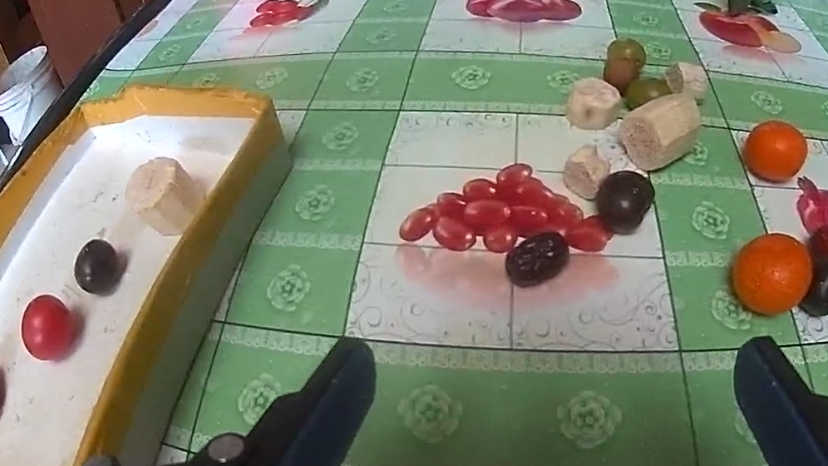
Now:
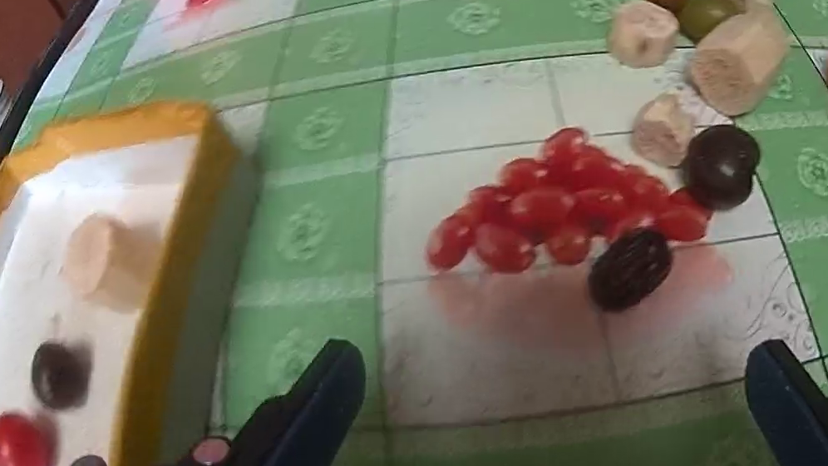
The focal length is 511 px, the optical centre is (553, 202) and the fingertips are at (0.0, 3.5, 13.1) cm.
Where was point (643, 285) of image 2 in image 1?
[543, 272]
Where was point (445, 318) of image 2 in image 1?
[402, 272]
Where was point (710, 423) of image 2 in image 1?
[576, 377]
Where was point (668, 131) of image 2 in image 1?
[585, 170]
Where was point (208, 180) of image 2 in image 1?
[254, 155]
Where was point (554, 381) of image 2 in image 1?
[467, 326]
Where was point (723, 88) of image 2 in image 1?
[642, 148]
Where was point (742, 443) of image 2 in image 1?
[600, 397]
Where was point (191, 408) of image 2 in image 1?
[204, 305]
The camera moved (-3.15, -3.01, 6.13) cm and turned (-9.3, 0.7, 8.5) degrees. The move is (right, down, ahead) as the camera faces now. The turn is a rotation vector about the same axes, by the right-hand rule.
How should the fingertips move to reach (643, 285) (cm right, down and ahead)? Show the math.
In image 1: (543, 272)
Lens distortion: small
Corrected for the turn = (543, 272) rotated by (9.3, -0.7, -8.5) degrees = (541, 190)
Shift in x = 541 - 643 = -102 px
Pixels from centre = 541 - 553 = -12 px
Depth = (focal length × move right - pixels from centre × move ahead) / shift = (511 × (-3.15) - (-12) × 6.13) / (-102) = (-1609.65 - (-73.56)) / (-102) = -1536.09 / (-102) = 15.1 cm
Right of the camera = (x - centre x) × depth / focal length = (643 - 553) × 15.1 / 511 = 2.7 cm
Down from the camera = (y - centre y) × depth / focal length = (285 - 202) × 15.1 / 511 = 2.5 cm
From the fingertips = (right, down, depth) - fingertips = (2.7, 2.5, 15.1) - (0.0, 3.5, 13.1) = (2.7, -1.0, 2.0) cm
Between the fingers? no
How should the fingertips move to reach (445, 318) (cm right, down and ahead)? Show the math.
In image 1: (402, 272)
Lens distortion: small
Corrected for the turn = (402, 272) rotated by (9.3, -0.7, -8.5) degrees = (403, 211)
Shift in y = 211 - 318 = -107 px
Pixels from centre = 211 - 202 = 9 px
Depth = (focal length × move down - pixels from centre × move ahead) / shift = (511 × (-3.01) - 9 × 6.13) / (-107) = (-1538.11 - 55.17) / (-107) = -1593.28 / (-107) = 14.9 cm
Right of the camera ≈ -3.3 cm
Down from the camera ≈ 3.5 cm
From the fingertips = (right, down, depth) - fingertips = (-3.3, 3.5, 14.9) - (0.0, 3.5, 13.1) = (-3.3, 0.0, 1.8) cm
Between the fingers? no
